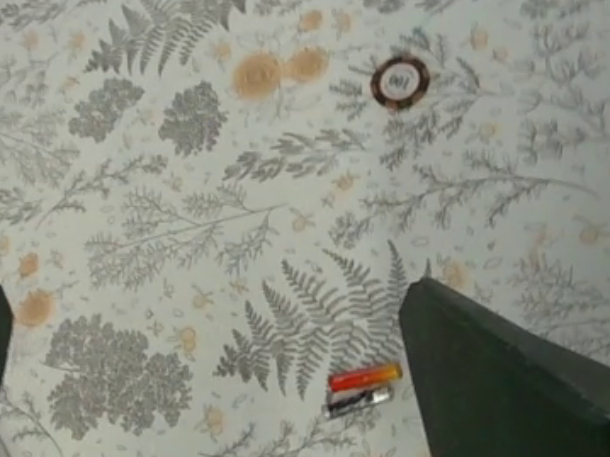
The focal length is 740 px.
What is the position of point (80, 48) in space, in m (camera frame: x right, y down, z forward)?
(-0.201, -0.161, 0.632)

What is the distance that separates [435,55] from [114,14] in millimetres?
293

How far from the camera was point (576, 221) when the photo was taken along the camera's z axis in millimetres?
446

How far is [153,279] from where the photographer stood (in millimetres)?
532

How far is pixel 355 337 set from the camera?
468 millimetres

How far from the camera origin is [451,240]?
1.531ft

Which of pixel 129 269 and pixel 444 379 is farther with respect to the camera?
pixel 129 269

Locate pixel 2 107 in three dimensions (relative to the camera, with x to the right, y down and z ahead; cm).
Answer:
(-28.0, -11.1, 64.6)

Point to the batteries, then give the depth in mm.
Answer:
[362, 391], 450 mm

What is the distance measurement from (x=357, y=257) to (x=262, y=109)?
13.9 cm

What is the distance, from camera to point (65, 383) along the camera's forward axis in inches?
20.88

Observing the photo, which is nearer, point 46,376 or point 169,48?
point 46,376

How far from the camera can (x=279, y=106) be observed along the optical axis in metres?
0.541

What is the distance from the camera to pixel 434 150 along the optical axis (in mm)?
489

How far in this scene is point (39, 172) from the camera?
23.79 inches

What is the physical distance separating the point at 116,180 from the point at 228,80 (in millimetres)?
119

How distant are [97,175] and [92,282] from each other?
0.296 feet

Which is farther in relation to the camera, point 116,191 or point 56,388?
point 116,191
